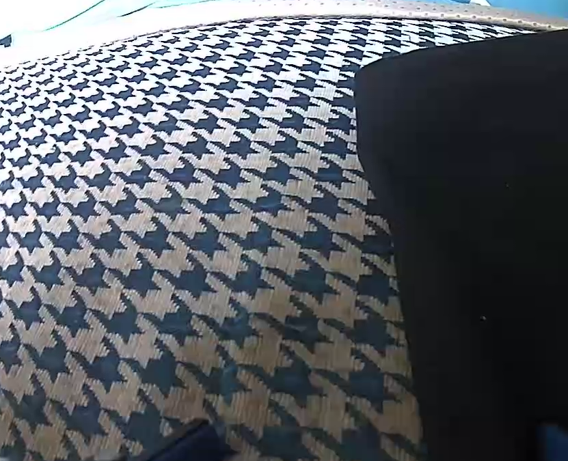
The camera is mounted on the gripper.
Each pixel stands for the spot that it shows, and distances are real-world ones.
The estimated distance from the spot at pixel (302, 80) to the spot at pixel (429, 135) is 112 mm.
The z-distance from the camera to the spot at pixel (76, 195) is 239 mm.
From the viewpoint of this photo, the spot at pixel (302, 80) is 298 mm away.
The distance from the camera to the spot at pixel (429, 135) comes out to 211 mm.
Out of the spot at pixel (340, 13) and the spot at pixel (213, 67), closest to the camera is the spot at pixel (213, 67).
The Euclidean distance from the spot at pixel (344, 218) to the spot at pixel (213, 67) measures 176 mm.
The estimated depth of the spot at pixel (344, 218) from the camera is 203 mm.
The spot at pixel (411, 214) lies at roughly 185 mm from the camera.
